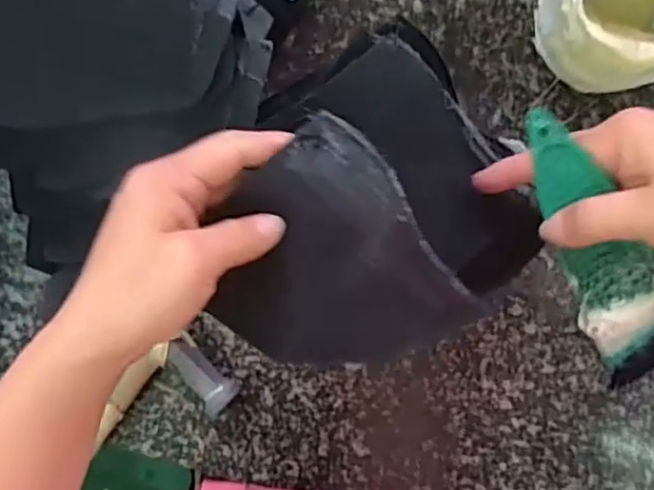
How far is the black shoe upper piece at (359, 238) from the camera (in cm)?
31.1
